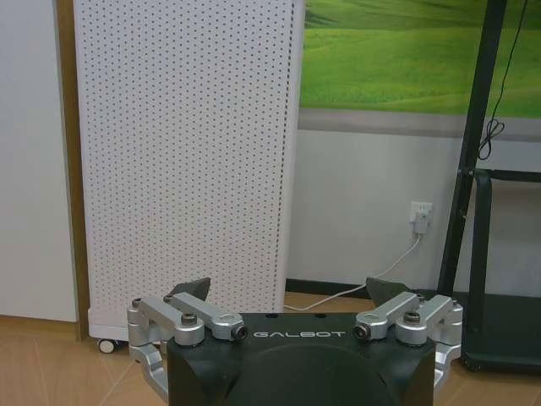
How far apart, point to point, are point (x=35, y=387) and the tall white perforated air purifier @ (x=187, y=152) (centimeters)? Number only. 70.9
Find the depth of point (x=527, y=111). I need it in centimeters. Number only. 122.4
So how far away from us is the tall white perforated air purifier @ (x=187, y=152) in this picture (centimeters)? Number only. 83.2
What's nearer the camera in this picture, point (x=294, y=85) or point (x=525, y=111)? point (x=294, y=85)
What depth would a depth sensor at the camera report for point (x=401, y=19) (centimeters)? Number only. 119.5
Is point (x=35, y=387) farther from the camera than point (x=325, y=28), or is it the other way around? point (x=325, y=28)
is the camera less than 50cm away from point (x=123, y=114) no
